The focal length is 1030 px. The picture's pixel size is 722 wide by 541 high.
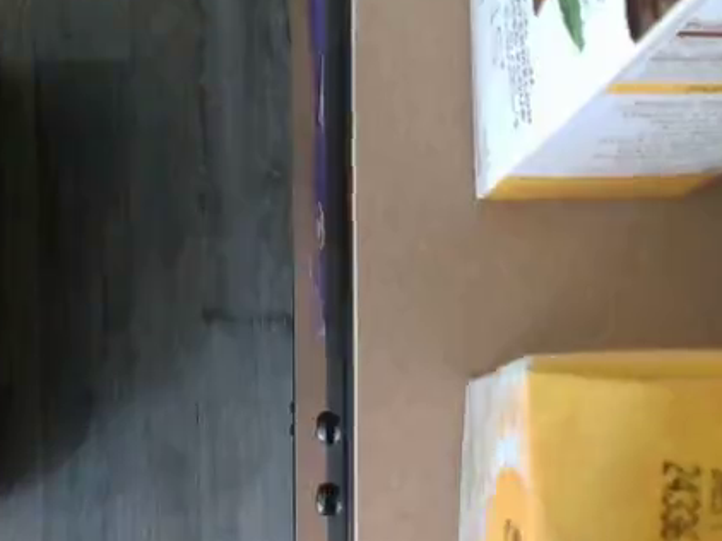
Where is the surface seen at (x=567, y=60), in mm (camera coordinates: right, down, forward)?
(34, -34, 169)

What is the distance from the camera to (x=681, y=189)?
0.244 meters

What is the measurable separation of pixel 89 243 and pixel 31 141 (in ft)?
0.355

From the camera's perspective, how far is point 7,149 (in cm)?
97.2

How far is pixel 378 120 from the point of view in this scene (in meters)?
0.252

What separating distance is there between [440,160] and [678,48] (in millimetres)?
115

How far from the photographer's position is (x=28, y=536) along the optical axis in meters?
0.931

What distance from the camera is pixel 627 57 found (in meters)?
0.144

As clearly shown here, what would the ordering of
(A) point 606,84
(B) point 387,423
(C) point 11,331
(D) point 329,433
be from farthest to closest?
1. (C) point 11,331
2. (D) point 329,433
3. (B) point 387,423
4. (A) point 606,84

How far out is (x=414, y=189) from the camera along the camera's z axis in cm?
25.1

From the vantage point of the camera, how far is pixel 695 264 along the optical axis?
0.254 metres

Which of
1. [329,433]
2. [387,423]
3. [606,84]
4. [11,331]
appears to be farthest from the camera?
[11,331]

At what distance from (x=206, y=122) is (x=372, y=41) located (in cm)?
75.6

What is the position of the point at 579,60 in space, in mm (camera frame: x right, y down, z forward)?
(34, -33, 162)

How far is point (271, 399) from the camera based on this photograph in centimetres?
96.5

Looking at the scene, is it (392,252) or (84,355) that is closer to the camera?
(392,252)

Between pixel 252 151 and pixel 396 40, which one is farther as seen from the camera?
pixel 252 151

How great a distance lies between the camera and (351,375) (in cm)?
25.3

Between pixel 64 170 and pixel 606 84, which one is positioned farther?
pixel 64 170

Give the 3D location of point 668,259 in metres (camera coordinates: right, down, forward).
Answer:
(0.076, -0.003, 0.253)

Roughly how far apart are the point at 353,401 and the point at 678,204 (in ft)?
0.309

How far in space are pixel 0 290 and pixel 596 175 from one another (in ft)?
2.708

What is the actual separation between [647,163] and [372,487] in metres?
0.097
